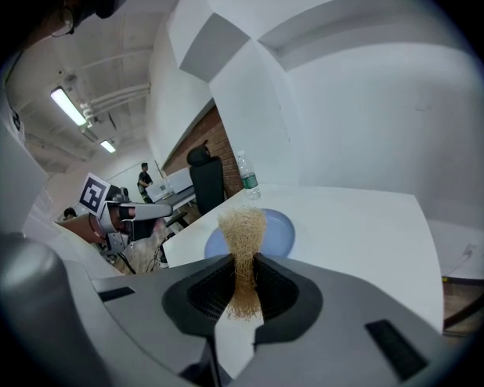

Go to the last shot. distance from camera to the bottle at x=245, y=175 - 50.3 centimetres
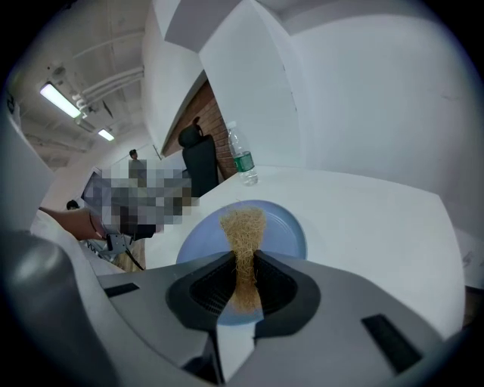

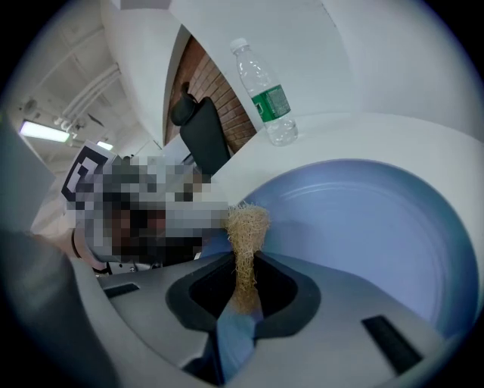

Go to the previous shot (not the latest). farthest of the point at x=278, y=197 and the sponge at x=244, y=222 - The point at x=278, y=197
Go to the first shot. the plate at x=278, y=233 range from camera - 30.5 centimetres
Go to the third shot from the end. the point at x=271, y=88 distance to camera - 39.2 centimetres
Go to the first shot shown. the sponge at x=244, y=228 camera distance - 10.1 centimetres
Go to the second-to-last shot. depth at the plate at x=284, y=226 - 21.9 centimetres
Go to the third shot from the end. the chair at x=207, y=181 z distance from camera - 95.9 centimetres
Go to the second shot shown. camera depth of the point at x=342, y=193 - 23.9 centimetres
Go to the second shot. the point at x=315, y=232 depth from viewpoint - 19.4 centimetres
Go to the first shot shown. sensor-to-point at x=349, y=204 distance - 28.7 centimetres
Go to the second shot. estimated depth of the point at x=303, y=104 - 32.9 centimetres
